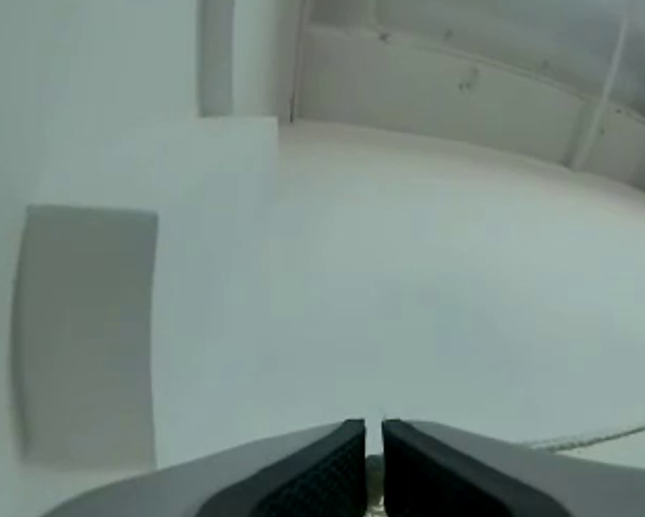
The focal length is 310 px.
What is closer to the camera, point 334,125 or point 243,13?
point 243,13

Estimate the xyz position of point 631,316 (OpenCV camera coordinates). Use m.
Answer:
(0.699, 0.132, 0.504)

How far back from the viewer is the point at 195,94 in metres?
0.639

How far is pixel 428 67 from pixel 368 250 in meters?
1.344

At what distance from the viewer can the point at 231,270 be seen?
519 millimetres

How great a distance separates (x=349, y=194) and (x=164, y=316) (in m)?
0.668

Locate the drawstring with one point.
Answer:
(639,424)

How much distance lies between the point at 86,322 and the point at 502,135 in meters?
1.996

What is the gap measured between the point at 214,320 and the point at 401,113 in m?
1.552

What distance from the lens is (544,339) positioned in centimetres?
45.5

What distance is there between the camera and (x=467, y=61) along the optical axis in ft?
4.571

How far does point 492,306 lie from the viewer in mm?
522

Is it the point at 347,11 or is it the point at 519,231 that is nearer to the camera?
the point at 519,231

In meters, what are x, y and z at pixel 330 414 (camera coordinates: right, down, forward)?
(0.006, 0.186, 0.350)

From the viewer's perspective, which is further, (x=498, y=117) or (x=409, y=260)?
(x=498, y=117)

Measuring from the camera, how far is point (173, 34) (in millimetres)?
491

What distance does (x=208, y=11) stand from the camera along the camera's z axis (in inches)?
22.05

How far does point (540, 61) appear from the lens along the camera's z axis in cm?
146.4
